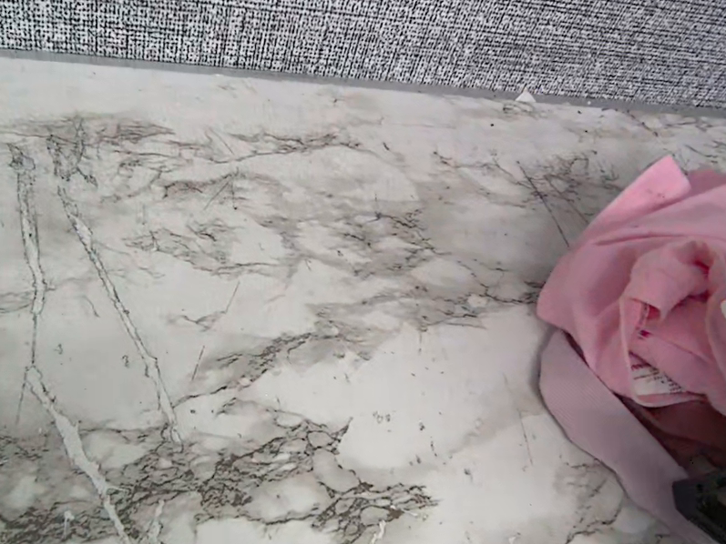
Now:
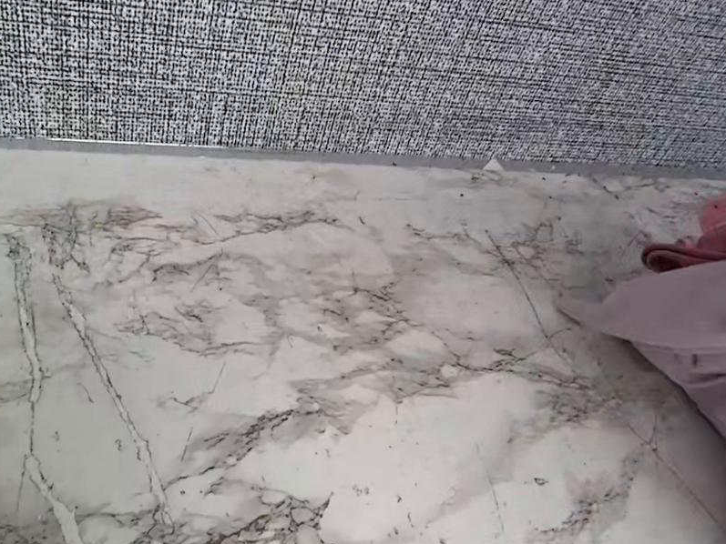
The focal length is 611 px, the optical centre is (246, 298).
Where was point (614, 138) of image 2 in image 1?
[655, 73]
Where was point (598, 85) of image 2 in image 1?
[641, 12]
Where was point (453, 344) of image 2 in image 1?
[481, 274]
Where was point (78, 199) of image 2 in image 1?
[86, 112]
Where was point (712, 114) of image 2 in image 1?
out of view
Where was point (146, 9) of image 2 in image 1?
out of view
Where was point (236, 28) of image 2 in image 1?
out of view
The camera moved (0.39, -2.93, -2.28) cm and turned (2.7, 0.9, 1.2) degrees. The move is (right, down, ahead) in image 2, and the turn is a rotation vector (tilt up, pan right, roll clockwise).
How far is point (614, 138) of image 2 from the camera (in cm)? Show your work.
Same point in image 1: (655, 73)
Lens distortion: small, but non-square pixels can throw off triangulation
Estimated depth ≈ 63.8 cm
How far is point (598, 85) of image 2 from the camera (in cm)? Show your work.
Same point in image 1: (641, 12)
Lens distortion: small, but non-square pixels can throw off triangulation
Estimated depth ≈ 58.3 cm
